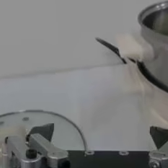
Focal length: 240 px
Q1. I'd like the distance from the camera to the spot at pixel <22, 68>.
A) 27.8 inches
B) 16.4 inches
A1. A)

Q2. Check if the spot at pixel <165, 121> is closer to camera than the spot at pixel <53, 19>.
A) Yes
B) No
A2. A)

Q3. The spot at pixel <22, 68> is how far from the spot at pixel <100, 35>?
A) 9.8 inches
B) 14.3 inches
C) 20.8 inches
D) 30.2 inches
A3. A)

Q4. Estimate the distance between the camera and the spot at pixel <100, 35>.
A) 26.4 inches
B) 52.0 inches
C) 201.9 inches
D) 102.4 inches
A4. A)

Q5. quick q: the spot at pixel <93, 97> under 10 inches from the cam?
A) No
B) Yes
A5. A)

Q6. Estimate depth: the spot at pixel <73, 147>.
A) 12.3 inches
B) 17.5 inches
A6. B)

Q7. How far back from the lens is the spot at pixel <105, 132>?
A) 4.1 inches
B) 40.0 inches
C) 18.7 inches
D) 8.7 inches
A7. C)

